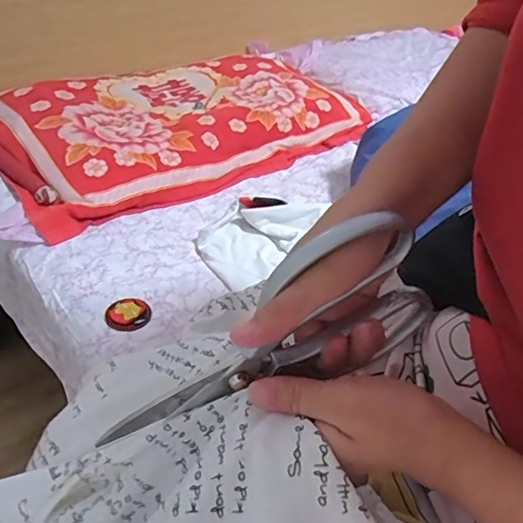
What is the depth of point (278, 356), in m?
0.285
